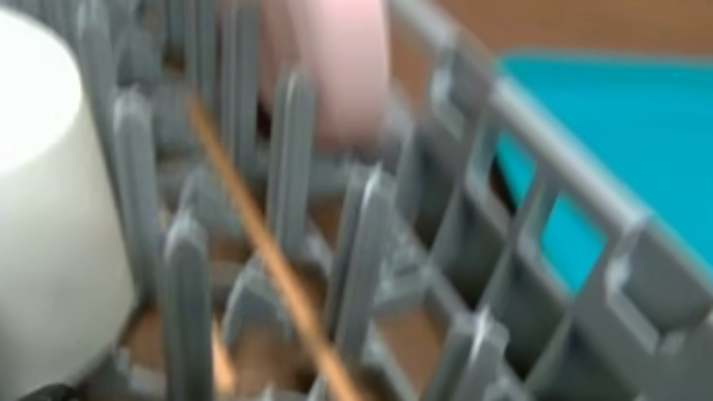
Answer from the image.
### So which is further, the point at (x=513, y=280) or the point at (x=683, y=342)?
The point at (x=513, y=280).

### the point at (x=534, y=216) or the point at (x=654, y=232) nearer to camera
The point at (x=654, y=232).

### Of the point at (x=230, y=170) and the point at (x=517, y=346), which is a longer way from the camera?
The point at (x=230, y=170).

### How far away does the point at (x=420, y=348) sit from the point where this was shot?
Approximately 25.3 centimetres.

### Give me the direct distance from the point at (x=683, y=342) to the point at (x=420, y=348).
Approximately 10.9 centimetres.

